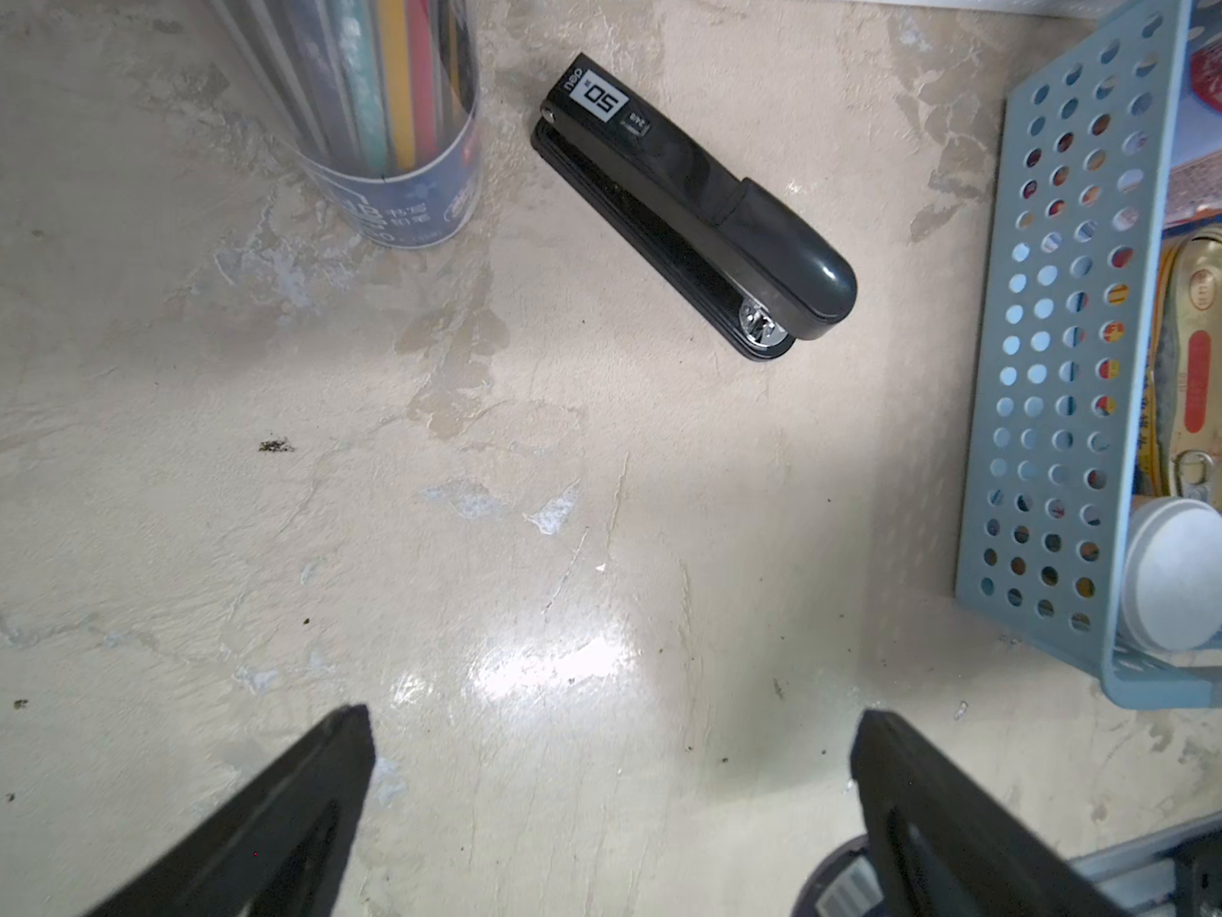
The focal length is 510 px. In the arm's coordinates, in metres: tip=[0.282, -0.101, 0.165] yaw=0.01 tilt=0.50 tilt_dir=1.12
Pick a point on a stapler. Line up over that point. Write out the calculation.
Stapler: pixel (731, 246)
Where the gripper would land: (543, 552)
Offset right in the image ≈ 0.068 m
Offset up in the image ≈ 0.121 m
Image right, in the arm's axes = (cos(yaw), sin(yaw)) = (cos(0.01), sin(0.01)) = (1.000, 0.010)
Image up, in the arm's axes = (-sin(yaw), cos(yaw)) = (-0.010, 1.000)
Move = offset right × image right + offset up × image up = 0.068 × (1.000, 0.010) + 0.121 × (-0.010, 1.000) = (0.067, 0.122) m
New position = tip + move = (0.282, -0.101) + (0.067, 0.122) = (0.349, 0.021) m
Length of the move = √(0.067² + 0.122²) = 0.139 m
Already lined up (within 0.02 m)? 0.139 ≥ 0.02, so no
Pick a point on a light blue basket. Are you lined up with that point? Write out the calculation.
Light blue basket: pixel (1093, 116)
Where the gripper would land: (543, 552)
Offset right in the image ≈ 0.244 m
Offset up in the image ≈ 0.188 m
Image right, in the arm's axes = (cos(yaw), sin(yaw)) = (cos(0.01), sin(0.01)) = (1.000, 0.010)
Image up, in the arm's axes = (-sin(yaw), cos(yaw)) = (-0.010, 1.000)
Move = offset right × image right + offset up × image up = 0.244 × (1.000, 0.010) + 0.188 × (-0.010, 1.000) = (0.242, 0.190) m
New position = tip + move = (0.282, -0.101) + (0.242, 0.190) = (0.524, 0.089) m
Length of the move = √(0.242² + 0.190²) = 0.308 m
Lined up (within 0.02 m)? 0.308 ≥ 0.02, so no
